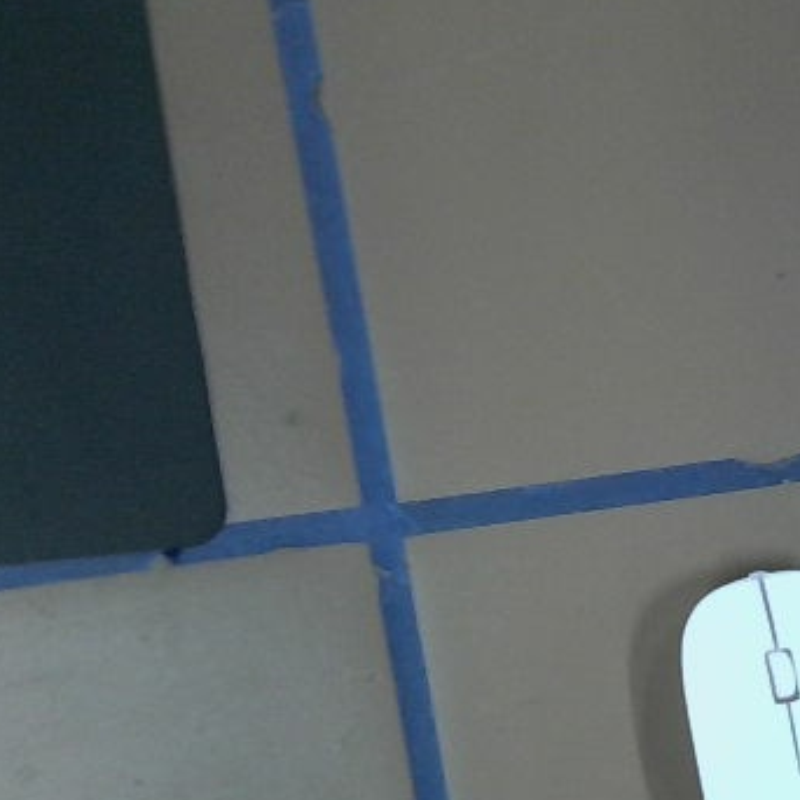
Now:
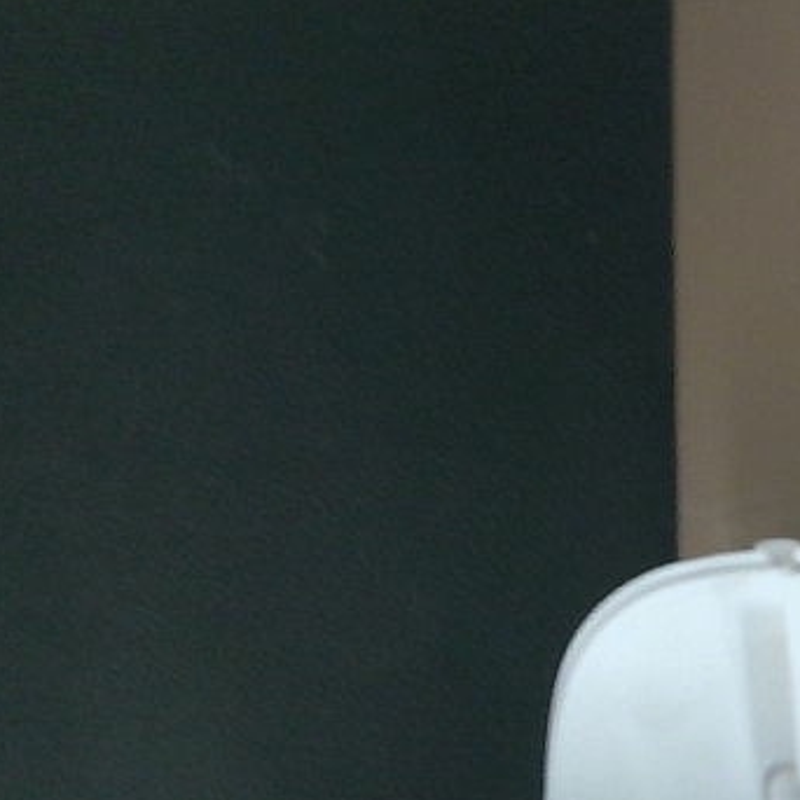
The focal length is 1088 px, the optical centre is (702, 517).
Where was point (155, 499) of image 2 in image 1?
out of view
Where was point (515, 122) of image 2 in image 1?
out of view
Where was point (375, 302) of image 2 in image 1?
out of view
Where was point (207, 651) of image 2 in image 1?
out of view
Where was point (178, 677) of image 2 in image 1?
out of view
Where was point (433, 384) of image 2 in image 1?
out of view
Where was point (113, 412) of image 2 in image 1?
out of view
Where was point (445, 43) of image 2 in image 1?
out of view
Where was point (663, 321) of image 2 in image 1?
out of view
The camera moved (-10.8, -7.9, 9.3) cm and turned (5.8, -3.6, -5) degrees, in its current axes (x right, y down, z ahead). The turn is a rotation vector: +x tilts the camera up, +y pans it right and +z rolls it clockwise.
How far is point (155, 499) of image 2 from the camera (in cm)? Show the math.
In image 1: out of view, so can't triangulate
Depth ~ 19.9 cm
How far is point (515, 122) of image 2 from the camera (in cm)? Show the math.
In image 1: out of view, so can't triangulate
Depth ~ 19.5 cm
